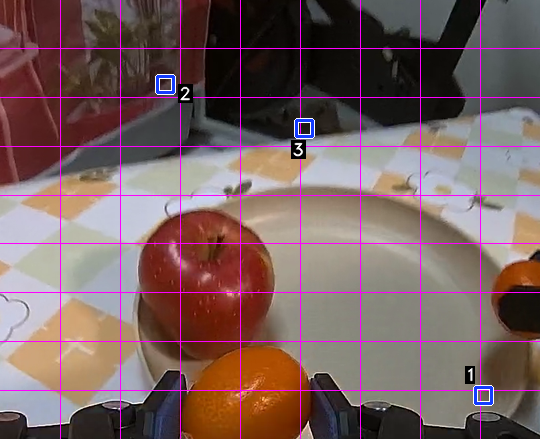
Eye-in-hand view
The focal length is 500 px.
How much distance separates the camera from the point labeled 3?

roughly 1.440 m

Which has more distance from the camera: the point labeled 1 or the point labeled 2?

the point labeled 2

